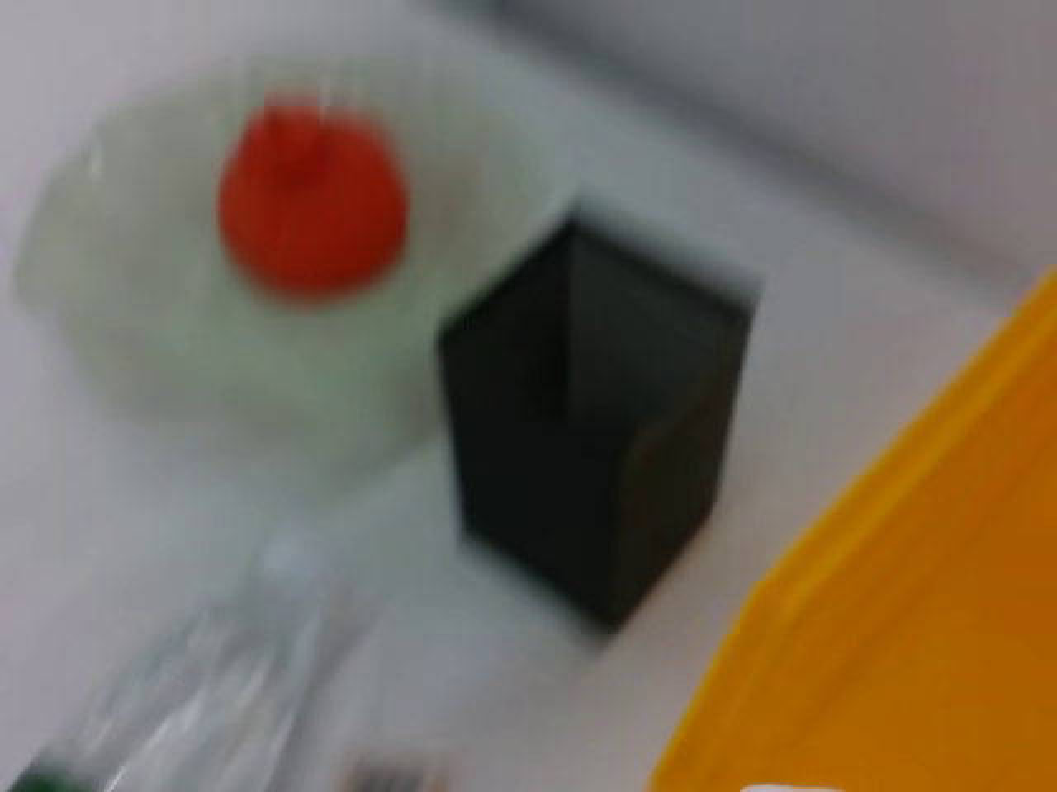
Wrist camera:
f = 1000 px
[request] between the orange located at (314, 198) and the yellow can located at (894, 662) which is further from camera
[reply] The orange
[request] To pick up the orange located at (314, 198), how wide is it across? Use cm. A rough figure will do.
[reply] About 8 cm
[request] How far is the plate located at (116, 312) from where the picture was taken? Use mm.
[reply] About 435 mm
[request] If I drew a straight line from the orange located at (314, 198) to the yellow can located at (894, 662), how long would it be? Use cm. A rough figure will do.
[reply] About 29 cm
